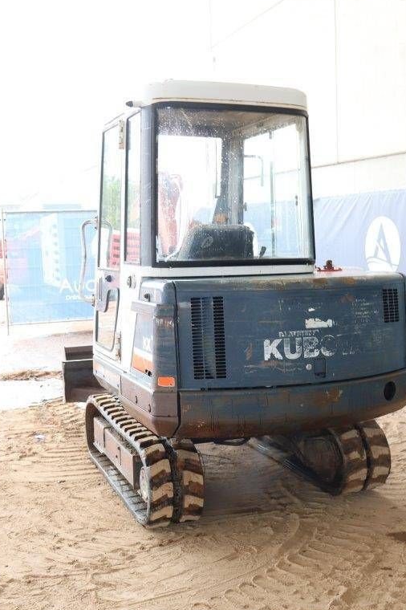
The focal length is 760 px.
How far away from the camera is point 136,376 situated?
17.2 feet

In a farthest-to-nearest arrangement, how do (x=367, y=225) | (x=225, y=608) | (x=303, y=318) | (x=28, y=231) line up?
(x=28, y=231) > (x=367, y=225) > (x=303, y=318) > (x=225, y=608)

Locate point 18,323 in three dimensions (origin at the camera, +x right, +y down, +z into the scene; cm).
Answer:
(-353, 34, 1451)

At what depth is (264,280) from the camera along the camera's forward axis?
5050mm

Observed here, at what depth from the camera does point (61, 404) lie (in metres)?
9.23

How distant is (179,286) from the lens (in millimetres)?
4854

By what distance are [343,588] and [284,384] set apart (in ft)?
4.34

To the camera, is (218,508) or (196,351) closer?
(196,351)

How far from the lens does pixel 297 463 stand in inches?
256

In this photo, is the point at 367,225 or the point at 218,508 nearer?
the point at 218,508

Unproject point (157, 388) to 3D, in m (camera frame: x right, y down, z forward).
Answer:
(-0.29, 0.53, 4.84)

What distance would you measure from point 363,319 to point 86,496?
2677mm

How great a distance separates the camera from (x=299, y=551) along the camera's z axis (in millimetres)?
4972

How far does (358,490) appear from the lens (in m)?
5.83

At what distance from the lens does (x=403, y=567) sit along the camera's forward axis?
465 centimetres

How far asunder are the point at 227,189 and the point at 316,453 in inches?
89.6

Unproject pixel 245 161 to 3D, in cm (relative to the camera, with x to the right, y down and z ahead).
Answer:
(33, -109, 574)

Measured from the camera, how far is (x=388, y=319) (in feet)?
17.7

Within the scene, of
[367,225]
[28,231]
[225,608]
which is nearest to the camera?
[225,608]

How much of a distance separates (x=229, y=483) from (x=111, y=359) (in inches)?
59.0

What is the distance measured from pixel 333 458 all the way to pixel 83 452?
2.59m

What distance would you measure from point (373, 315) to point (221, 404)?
1.29 m
